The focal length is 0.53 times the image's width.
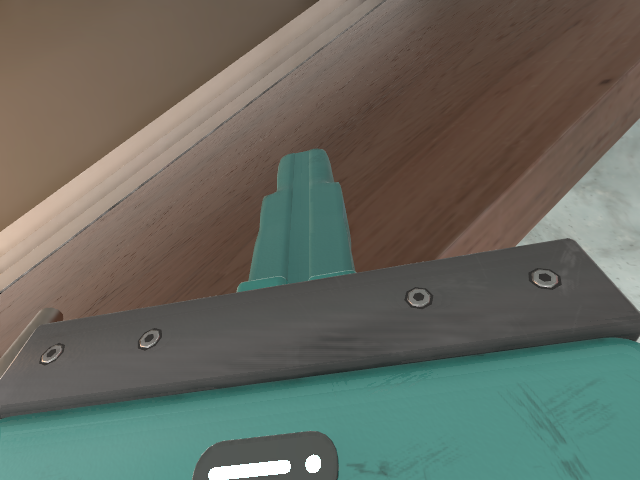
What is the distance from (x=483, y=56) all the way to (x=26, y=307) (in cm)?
70.3

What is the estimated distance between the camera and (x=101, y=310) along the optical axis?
1.196ft

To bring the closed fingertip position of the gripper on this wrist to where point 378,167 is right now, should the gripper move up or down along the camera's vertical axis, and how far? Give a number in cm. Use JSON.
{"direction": "up", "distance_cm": 2.9}

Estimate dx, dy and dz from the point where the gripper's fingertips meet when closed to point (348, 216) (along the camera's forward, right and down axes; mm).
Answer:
(99, 26, 13)

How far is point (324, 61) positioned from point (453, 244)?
69.7 centimetres

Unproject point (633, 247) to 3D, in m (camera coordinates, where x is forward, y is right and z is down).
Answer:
(1.059, 0.958, 0.023)

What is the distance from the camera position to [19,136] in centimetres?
105.8

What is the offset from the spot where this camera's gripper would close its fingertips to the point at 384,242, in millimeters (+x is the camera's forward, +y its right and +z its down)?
(57, 44, 31)

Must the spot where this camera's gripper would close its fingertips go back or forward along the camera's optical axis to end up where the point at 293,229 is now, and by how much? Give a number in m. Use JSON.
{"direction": "back", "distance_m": 0.045}

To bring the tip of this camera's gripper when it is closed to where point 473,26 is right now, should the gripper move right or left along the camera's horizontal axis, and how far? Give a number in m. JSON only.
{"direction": "right", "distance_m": 0.187}

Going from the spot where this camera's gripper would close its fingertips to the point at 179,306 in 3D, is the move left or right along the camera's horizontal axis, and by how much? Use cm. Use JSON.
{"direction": "left", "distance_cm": 2.3}

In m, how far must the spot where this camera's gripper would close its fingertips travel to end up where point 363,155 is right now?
0.172

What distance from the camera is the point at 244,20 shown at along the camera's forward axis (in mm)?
1210

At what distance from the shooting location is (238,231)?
33.0 cm

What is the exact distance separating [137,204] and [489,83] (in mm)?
632

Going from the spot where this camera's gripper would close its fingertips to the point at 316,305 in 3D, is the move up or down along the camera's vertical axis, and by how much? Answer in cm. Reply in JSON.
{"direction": "down", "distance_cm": 4.1}

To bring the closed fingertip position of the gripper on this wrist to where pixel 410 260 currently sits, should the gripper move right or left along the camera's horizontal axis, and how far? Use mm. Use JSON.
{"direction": "right", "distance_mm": 54}

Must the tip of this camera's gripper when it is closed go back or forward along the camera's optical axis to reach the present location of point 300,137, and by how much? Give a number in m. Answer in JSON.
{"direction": "forward", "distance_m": 0.295}

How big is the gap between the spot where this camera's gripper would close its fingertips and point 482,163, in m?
0.124

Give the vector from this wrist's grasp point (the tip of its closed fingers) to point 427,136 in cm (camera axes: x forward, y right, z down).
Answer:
(12.4, 9.0, -5.2)
